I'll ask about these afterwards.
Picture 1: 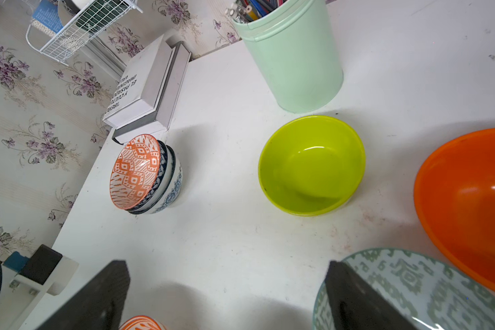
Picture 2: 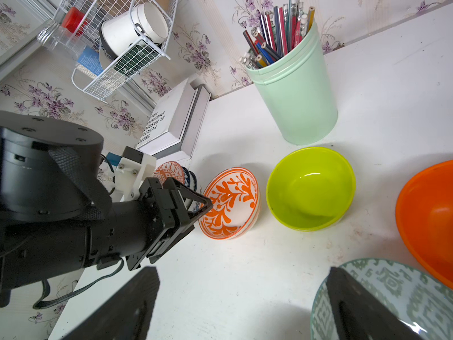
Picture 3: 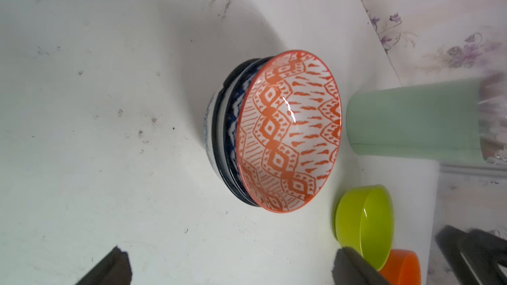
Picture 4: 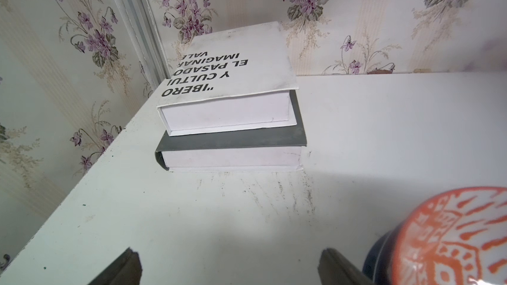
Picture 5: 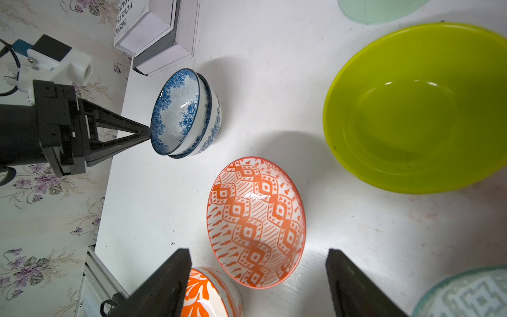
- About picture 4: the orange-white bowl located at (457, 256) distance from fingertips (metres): 0.13
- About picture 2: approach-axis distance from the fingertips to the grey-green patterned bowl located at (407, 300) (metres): 0.04
